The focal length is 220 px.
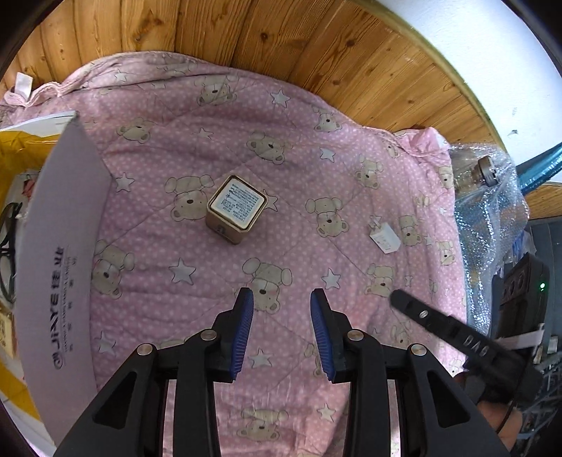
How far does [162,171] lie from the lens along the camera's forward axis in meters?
0.218

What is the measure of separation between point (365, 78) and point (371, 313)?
361 millimetres

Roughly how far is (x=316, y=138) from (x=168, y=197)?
22.4 centimetres

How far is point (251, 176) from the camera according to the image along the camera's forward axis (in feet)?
0.840

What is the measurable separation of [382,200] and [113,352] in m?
0.431

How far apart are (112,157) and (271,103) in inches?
8.73

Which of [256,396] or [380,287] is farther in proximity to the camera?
[380,287]

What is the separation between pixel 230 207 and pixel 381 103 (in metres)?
0.330

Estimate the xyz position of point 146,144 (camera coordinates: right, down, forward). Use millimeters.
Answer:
(-164, -115, 208)

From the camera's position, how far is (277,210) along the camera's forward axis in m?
0.260

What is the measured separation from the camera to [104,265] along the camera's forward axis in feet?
0.568

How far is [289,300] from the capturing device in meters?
0.241

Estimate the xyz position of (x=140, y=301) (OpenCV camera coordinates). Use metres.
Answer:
(-0.145, 0.065, 0.182)

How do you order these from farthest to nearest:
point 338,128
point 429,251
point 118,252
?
1. point 429,251
2. point 338,128
3. point 118,252

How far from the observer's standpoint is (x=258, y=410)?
0.637ft

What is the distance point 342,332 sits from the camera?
0.085 meters

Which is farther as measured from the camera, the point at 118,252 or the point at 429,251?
the point at 429,251

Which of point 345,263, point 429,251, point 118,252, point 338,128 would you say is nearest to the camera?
point 118,252

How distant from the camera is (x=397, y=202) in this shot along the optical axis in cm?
34.0

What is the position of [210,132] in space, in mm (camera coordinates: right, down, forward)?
(-91, -137, 246)

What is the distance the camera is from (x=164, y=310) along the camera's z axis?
0.190 meters

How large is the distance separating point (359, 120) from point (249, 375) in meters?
0.451

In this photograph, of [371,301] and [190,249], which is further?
[371,301]
